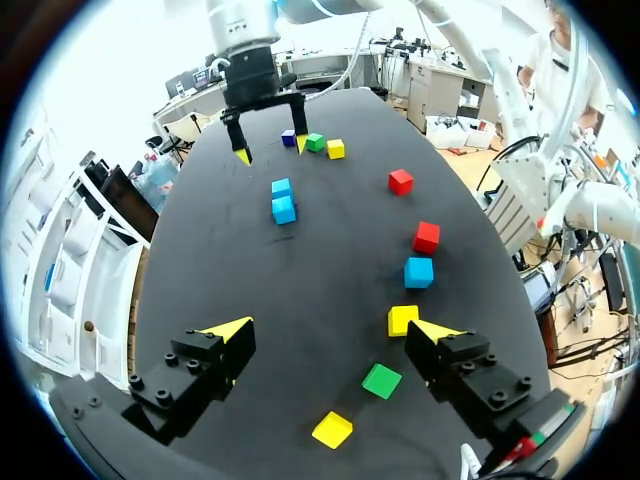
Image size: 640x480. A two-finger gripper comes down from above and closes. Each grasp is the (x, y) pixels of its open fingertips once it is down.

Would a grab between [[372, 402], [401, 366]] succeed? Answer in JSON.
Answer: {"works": true}

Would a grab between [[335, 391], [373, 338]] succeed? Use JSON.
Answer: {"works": false, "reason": "misses"}

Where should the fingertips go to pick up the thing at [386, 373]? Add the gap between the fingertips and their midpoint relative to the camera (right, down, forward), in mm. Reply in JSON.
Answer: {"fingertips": [[360, 368], [398, 390]], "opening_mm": 53, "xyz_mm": [56, 152, 197]}

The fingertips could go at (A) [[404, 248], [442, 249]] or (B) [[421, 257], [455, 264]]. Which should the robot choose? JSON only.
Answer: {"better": "A", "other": "slips"}

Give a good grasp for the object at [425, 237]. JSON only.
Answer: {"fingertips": [[406, 236], [440, 245]]}

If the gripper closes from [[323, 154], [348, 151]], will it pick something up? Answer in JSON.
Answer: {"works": true}

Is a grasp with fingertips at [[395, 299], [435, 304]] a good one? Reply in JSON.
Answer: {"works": false, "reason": "misses"}

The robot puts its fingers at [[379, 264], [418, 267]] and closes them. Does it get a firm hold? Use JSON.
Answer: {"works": false, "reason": "finger_hits_object"}

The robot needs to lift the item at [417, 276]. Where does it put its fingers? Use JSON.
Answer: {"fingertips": [[395, 275], [434, 278]]}

